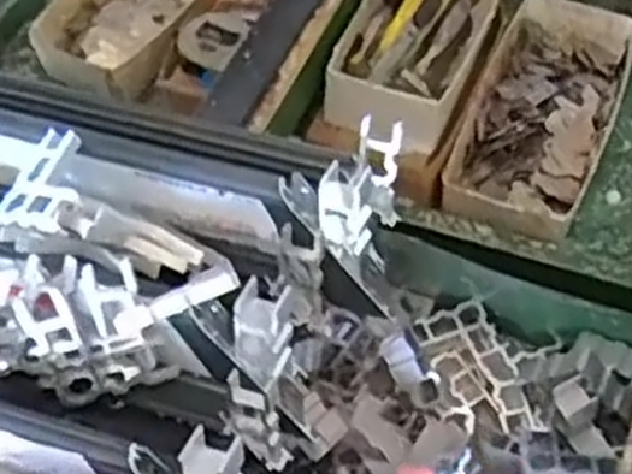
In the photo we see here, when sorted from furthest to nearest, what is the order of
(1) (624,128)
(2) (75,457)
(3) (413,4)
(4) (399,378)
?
(1) (624,128), (3) (413,4), (4) (399,378), (2) (75,457)

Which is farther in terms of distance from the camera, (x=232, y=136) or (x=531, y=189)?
(x=531, y=189)

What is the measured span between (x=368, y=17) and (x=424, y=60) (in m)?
0.079

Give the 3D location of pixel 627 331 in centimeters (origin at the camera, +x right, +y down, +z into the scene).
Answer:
(21.9, 6.6, 66.5)

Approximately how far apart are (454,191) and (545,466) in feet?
0.788

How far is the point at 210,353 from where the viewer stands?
0.501 metres

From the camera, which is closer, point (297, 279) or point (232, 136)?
point (297, 279)

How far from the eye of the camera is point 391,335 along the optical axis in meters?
0.677

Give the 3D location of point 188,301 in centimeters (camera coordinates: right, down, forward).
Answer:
(-6.2, 3.1, 47.4)

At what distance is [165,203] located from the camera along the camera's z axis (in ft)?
1.832

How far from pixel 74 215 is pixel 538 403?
368 millimetres

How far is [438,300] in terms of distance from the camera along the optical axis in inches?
29.54

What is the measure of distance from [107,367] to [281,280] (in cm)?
10.5

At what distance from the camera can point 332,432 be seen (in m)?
0.632

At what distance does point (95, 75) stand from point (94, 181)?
13.31 inches

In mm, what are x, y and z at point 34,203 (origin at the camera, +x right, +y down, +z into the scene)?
(-149, -18, 525)

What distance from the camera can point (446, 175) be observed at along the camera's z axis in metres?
0.773

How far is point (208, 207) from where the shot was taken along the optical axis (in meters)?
0.550

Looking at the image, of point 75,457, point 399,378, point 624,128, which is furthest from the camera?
point 624,128

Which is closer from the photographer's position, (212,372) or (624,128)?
(212,372)

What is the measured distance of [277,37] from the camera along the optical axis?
2.314 feet

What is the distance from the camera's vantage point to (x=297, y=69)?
704 millimetres

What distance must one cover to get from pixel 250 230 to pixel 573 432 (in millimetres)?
278
